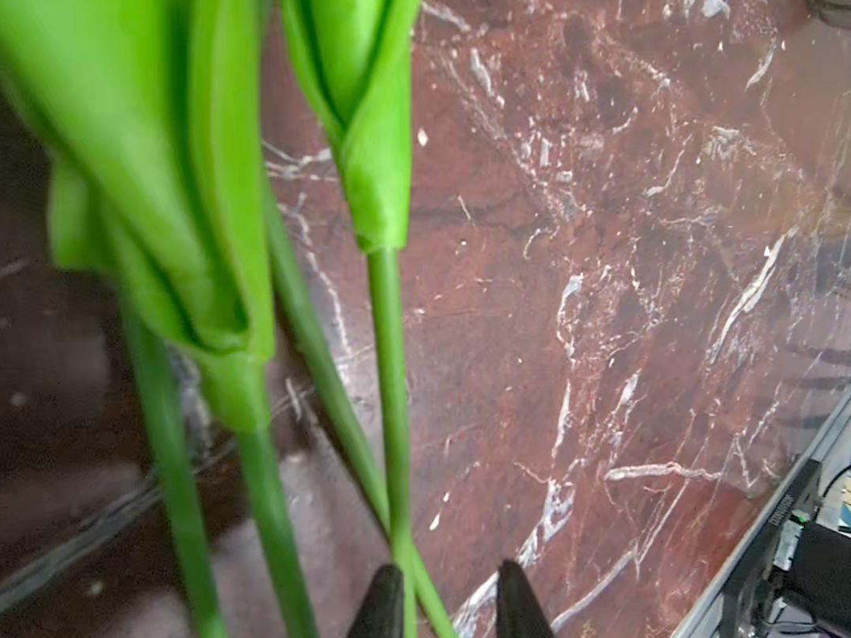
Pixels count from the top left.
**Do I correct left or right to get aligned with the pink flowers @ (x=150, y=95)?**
Left.

